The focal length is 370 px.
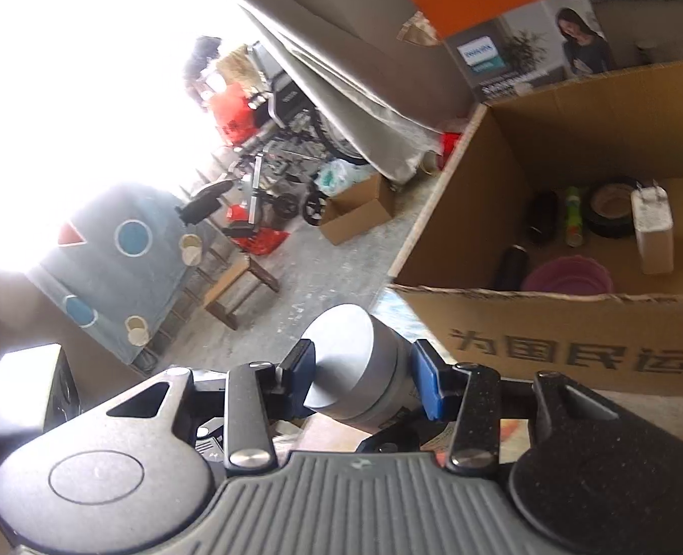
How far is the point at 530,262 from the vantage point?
29.8 centimetres

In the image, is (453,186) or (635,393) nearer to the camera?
(635,393)

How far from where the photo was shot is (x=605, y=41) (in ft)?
2.08

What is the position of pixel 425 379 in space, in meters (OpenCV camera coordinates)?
(0.027, 0.033, 0.115)

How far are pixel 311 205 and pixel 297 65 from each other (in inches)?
27.17

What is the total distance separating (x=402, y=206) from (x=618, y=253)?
124.6 centimetres

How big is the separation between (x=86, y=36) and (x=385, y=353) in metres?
2.49

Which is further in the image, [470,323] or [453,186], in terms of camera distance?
[453,186]

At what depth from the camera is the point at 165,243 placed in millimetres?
2086

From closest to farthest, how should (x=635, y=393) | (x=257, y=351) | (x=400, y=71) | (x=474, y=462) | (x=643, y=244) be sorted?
(x=474, y=462) < (x=635, y=393) < (x=643, y=244) < (x=400, y=71) < (x=257, y=351)

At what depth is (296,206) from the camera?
6.486 ft

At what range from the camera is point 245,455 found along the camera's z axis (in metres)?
0.06

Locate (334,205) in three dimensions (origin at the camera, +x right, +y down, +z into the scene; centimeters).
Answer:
(-3.2, -32.5, 168.8)

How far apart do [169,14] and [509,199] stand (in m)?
2.33

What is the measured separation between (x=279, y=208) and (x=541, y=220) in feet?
6.17

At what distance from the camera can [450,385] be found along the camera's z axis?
99mm

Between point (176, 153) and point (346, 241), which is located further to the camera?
point (176, 153)

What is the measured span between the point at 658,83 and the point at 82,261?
2.37 metres

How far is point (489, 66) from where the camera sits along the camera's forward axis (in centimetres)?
86.6

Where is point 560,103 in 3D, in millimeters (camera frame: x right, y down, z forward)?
(188, -148, 259)

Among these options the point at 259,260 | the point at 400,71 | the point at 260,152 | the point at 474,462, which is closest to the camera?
the point at 474,462

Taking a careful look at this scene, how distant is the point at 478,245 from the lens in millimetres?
267

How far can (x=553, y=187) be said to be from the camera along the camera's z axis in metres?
0.33
